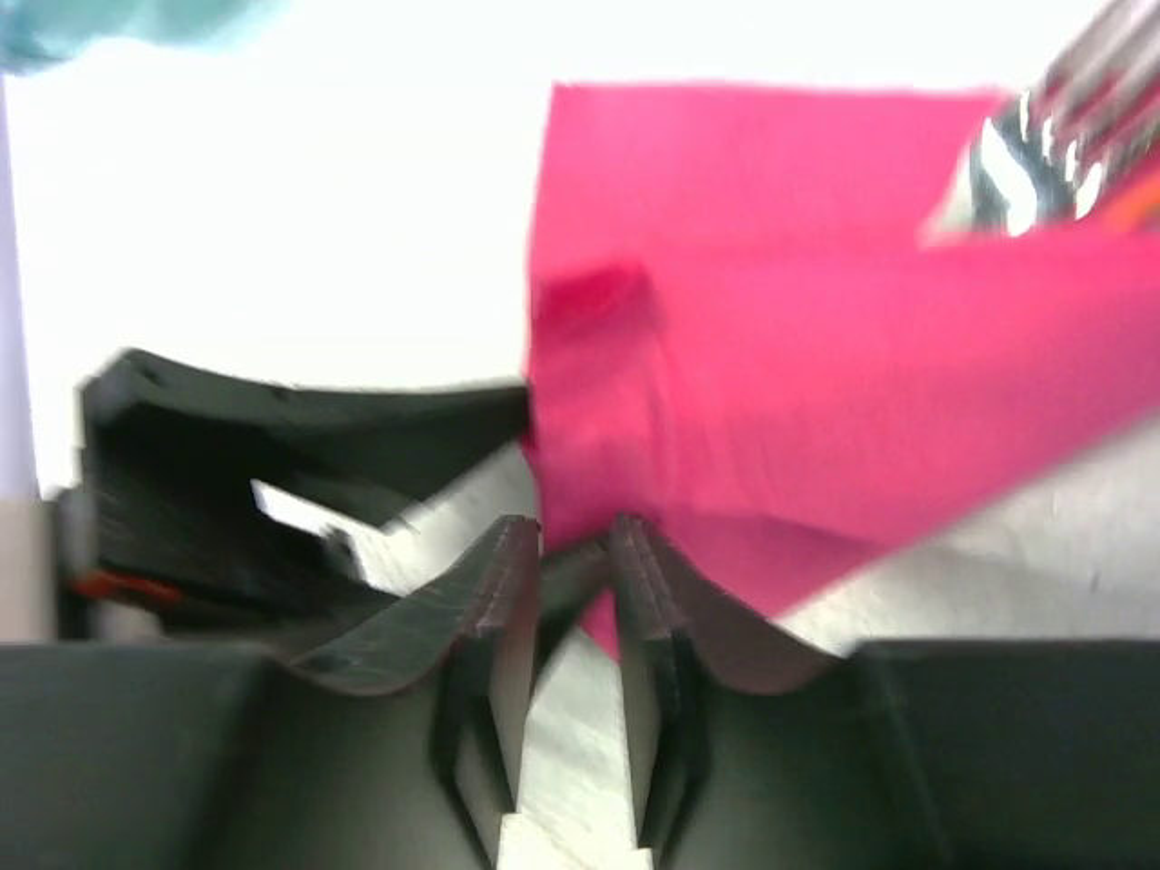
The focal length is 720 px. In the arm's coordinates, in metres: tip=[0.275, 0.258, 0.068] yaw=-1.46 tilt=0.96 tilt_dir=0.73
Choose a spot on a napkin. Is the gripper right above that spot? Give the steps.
Napkin: at (774, 379)
Going straight down, the gripper lands at: (699, 480)
Offset right in the picture ≈ 0.018 m
Offset up in the picture ≈ 0.027 m
Picture right, in the arm's axes = (cos(yaw), sin(yaw)) = (cos(-1.46), sin(-1.46)) = (0.111, -0.994)
Picture up, in the arm's axes = (-sin(yaw), cos(yaw)) = (0.994, 0.111)
Move = offset right * picture right + offset up * picture up = 0.018 * (0.111, -0.994) + 0.027 * (0.994, 0.111) = (0.029, -0.015) m
Target = tip + move = (0.275, 0.258) + (0.029, -0.015) = (0.304, 0.243) m
Length of the move = sqrt(0.029^2 + (-0.015)^2) = 0.033 m
Lined up (within 0.02 m)? 0.033 >= 0.02, so no
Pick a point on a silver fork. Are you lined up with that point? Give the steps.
Silver fork: at (1061, 144)
Going straight down, the gripper lands at: (699, 480)
Offset right in the picture ≈ 0.075 m
Offset up in the picture ≈ 0.077 m
Picture right, in the arm's axes = (cos(yaw), sin(yaw)) = (cos(-1.46), sin(-1.46)) = (0.111, -0.994)
Picture up, in the arm's axes = (-sin(yaw), cos(yaw)) = (0.994, 0.111)
Move = offset right * picture right + offset up * picture up = 0.075 * (0.111, -0.994) + 0.077 * (0.994, 0.111) = (0.085, -0.066) m
Target = tip + move = (0.275, 0.258) + (0.085, -0.066) = (0.360, 0.192) m
Length of the move = sqrt(0.085^2 + (-0.066)^2) = 0.108 m
Lined up (within 0.02 m)? 0.108 >= 0.02, so no
